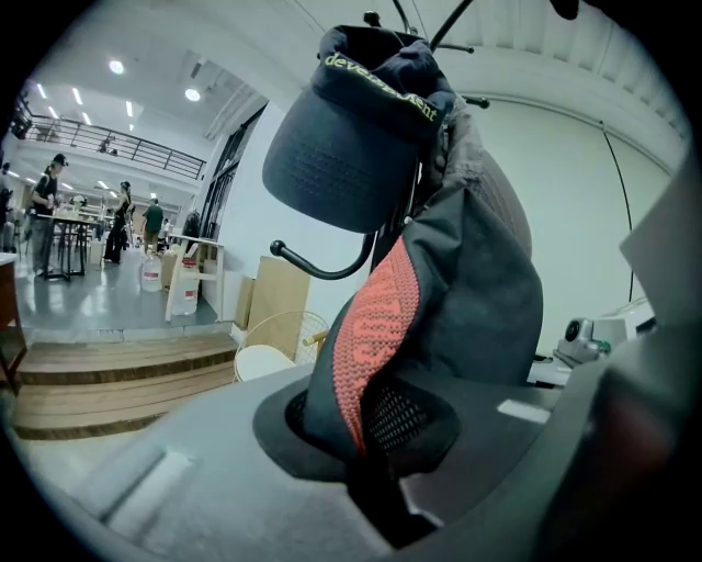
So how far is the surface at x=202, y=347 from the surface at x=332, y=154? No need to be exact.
1666 mm
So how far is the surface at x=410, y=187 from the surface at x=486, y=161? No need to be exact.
78 mm
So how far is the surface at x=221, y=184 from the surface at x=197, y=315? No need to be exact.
3773 mm
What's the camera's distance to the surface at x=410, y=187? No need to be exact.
153 mm
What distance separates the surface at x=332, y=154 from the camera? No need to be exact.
90 mm
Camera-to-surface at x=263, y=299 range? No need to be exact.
1296 mm
